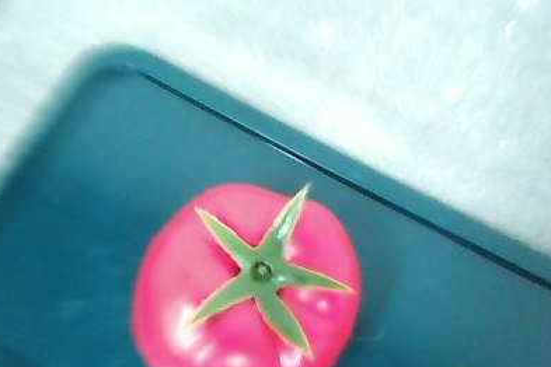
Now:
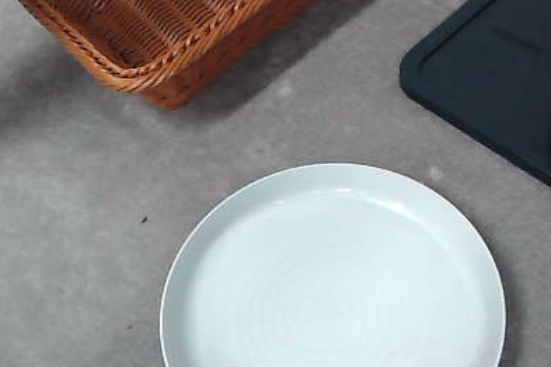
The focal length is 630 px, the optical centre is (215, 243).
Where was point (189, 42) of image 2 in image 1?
out of view
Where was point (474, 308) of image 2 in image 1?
out of view
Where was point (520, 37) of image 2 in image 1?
[80, 218]
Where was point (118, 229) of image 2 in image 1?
out of view
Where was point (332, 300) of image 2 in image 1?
out of view
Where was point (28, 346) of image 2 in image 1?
out of view
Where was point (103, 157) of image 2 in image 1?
out of view
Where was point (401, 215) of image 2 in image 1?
out of view
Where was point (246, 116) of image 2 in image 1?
out of view
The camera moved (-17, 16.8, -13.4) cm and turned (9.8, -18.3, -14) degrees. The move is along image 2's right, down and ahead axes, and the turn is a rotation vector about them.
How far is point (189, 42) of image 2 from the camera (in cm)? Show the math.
Same point in image 1: out of view, so can't triangulate
Depth by eye ≈ 40.3 cm
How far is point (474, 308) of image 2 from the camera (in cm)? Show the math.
Same point in image 1: out of view, so can't triangulate
Depth by eye ≈ 33.3 cm
